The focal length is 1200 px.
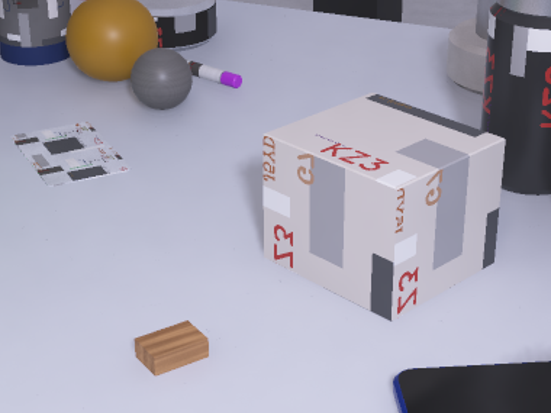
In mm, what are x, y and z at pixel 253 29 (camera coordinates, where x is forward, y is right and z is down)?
(995, -19, -147)

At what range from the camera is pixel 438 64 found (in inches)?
36.19

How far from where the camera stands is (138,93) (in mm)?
821

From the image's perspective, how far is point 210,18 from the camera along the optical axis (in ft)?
3.13

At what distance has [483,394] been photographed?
52.0 cm

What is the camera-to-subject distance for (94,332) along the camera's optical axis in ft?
1.91

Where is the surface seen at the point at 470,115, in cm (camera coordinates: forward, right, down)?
(82.8, 13.5, -6.3)

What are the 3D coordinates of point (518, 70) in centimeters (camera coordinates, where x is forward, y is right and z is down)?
(67.9, 13.8, -7.8)

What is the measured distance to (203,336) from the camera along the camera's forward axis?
559mm

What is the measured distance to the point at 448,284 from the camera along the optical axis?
615mm

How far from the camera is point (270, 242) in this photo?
638mm

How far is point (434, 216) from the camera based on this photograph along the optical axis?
58.5 cm
